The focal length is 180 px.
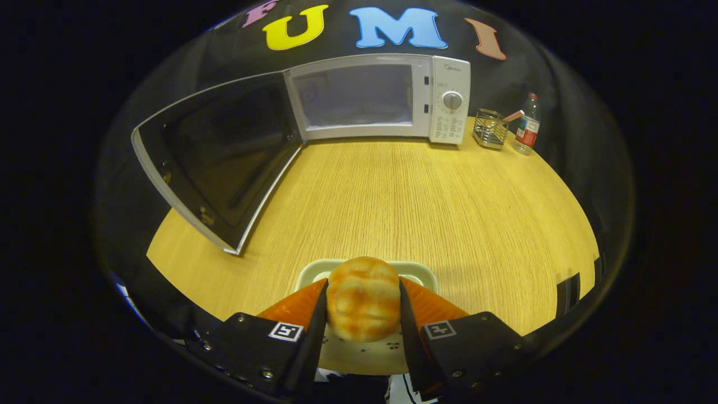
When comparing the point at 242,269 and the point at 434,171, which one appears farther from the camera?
the point at 434,171

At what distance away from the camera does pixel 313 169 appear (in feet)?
1.192

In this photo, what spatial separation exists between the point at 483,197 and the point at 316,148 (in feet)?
1.256

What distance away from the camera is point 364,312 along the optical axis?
100 millimetres

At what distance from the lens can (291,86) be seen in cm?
28.3

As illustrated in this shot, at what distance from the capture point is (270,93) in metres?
0.256

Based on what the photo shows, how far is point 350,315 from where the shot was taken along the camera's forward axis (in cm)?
9.9

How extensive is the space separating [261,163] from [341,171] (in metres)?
0.153

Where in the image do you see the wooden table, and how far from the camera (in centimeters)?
(392,202), 27.7 centimeters

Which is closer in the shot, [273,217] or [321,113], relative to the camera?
[273,217]

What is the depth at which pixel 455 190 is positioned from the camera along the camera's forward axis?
0.280 m

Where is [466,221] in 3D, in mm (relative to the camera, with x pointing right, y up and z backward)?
(147, -20, -235)

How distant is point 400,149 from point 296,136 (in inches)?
9.74

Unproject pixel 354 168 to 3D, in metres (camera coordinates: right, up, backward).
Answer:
(-0.018, 0.089, -0.343)

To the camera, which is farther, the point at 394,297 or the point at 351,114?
the point at 351,114

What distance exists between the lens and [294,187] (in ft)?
1.092

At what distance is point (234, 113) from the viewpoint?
0.625 feet

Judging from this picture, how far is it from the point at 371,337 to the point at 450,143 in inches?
17.76

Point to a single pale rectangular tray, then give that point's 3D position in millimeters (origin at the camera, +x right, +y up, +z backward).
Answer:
[419,272], at (62, -80, -184)
